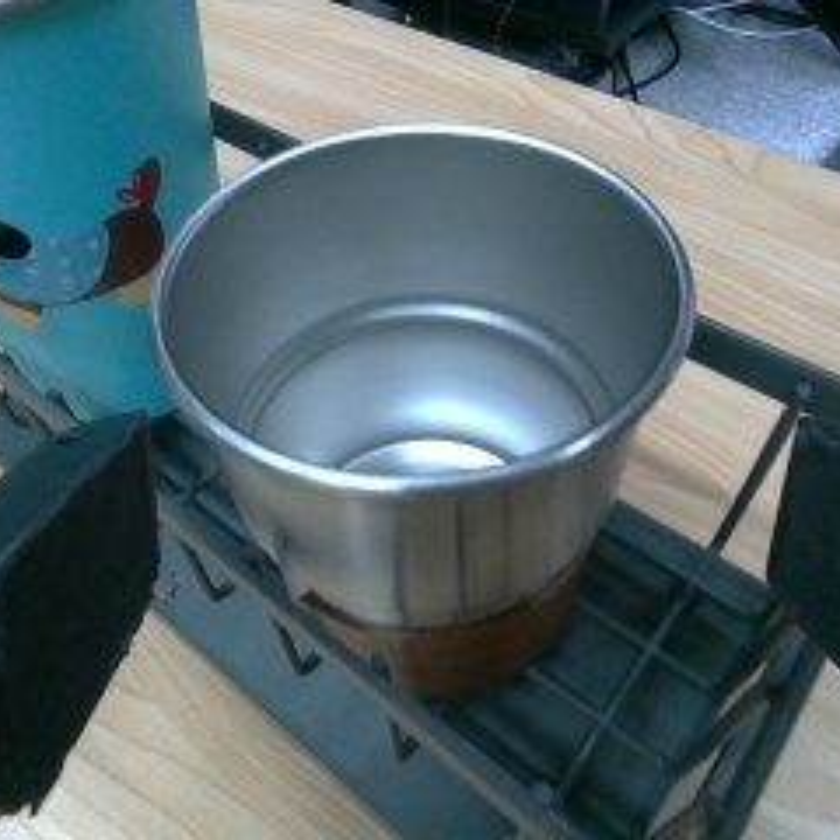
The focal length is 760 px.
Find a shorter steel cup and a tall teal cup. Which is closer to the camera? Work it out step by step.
Shorter steel cup: at (428, 376), depth ≈ 17.9 cm
Tall teal cup: at (22, 173), depth ≈ 13.5 cm
Compare the depths: 13.5 < 17.9
Closer to the camera: tall teal cup
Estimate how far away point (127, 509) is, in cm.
8.2
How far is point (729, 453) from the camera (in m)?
0.24
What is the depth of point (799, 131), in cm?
144.0
